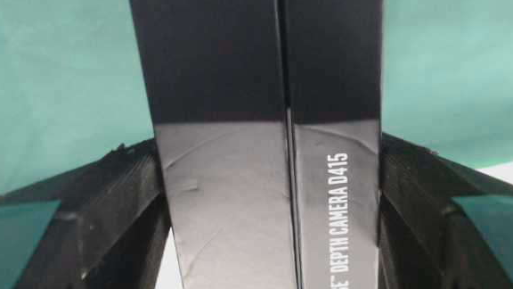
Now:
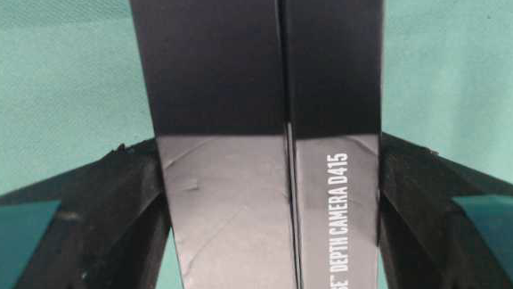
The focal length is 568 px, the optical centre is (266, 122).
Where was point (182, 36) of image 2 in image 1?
moved
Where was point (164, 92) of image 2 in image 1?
moved
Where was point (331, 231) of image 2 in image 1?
moved
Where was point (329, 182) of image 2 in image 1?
moved
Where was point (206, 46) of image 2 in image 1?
moved
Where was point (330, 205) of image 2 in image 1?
moved
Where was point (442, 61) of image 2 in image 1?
out of view
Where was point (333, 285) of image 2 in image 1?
moved
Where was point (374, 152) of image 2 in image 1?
moved
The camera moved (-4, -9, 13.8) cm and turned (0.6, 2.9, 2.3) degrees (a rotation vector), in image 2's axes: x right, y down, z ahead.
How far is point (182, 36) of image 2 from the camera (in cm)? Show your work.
Same point in image 1: it moved, so can't triangulate
Depth by eye ≈ 11.5 cm
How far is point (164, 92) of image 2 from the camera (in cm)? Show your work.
Same point in image 1: it moved, so can't triangulate
Depth by eye ≈ 12.0 cm
